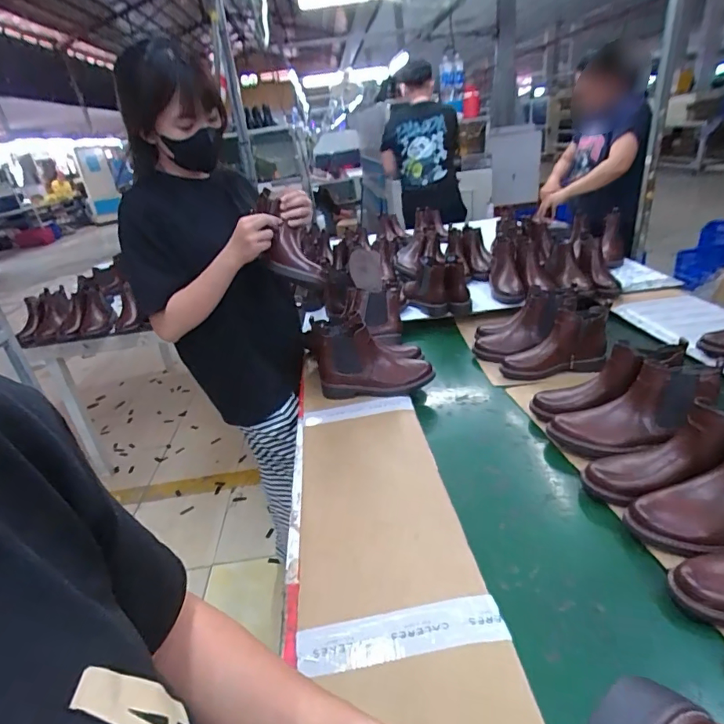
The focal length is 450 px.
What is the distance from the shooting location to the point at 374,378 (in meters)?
1.04

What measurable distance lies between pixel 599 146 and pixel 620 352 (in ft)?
5.72

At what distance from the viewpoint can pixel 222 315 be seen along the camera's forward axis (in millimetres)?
1071

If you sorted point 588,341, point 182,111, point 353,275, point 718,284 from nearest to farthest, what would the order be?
point 182,111 < point 588,341 < point 353,275 < point 718,284

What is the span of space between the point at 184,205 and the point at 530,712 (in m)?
1.05

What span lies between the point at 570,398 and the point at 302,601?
635 millimetres

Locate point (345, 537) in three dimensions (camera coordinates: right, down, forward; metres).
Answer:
(-0.026, 0.270, 0.687)

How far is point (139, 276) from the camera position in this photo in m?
0.96

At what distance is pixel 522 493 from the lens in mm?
783

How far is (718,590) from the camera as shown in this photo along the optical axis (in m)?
0.55

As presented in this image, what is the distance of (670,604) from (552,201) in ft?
6.64

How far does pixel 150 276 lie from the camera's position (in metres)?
0.96

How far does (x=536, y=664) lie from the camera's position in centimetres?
55.1

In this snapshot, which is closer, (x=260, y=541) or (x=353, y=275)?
(x=353, y=275)

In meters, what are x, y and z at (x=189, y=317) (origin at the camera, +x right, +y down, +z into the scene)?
(-0.386, -0.099, 0.996)

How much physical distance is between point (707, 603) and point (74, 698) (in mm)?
672

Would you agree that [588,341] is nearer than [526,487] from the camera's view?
No

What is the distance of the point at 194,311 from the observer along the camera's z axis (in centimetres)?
99.3

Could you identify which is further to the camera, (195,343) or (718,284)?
(718,284)

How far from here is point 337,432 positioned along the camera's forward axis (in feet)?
3.14

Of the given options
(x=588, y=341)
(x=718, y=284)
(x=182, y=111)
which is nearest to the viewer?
(x=182, y=111)

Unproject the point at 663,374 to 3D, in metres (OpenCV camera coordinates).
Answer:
(0.521, 0.022, 0.772)
